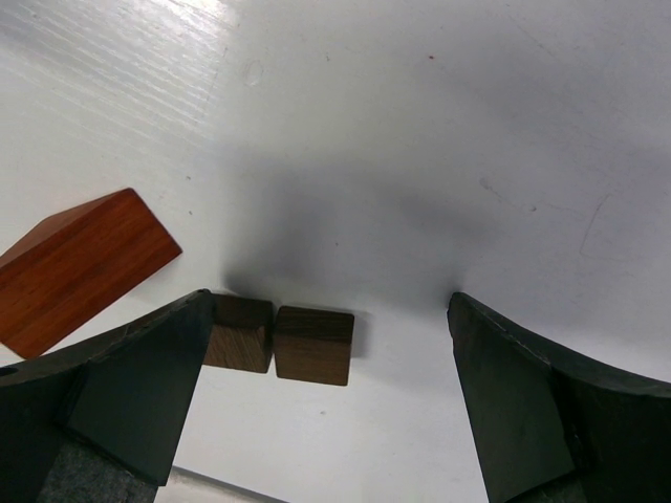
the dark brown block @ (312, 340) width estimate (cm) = 3
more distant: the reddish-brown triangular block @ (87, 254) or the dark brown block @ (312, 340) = dark brown block
